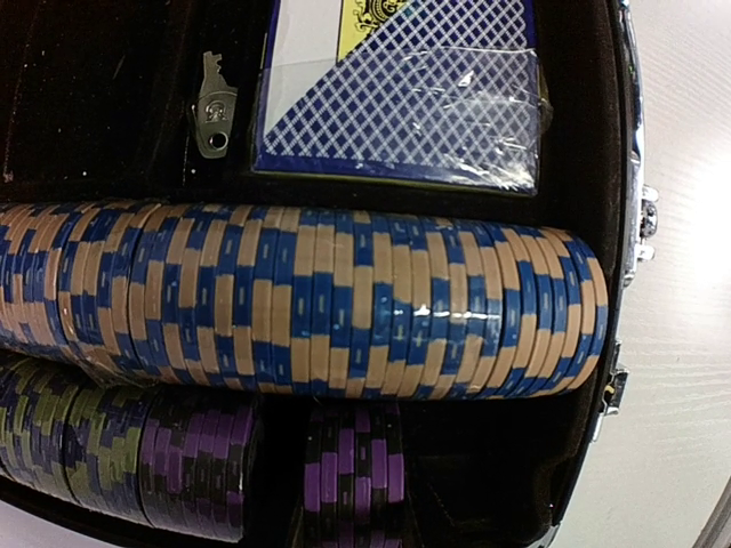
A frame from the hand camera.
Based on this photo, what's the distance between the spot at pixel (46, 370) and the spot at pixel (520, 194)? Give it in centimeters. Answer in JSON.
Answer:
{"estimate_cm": 13}
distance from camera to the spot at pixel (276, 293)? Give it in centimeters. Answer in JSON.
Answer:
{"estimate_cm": 6}
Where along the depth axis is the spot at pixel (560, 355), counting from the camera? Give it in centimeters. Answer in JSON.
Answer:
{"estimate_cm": 7}
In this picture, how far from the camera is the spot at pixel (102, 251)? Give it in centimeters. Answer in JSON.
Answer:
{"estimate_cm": 6}
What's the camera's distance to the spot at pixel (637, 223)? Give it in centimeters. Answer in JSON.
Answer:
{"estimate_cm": 8}
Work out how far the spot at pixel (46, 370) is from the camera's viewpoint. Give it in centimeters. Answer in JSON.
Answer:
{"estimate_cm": 8}
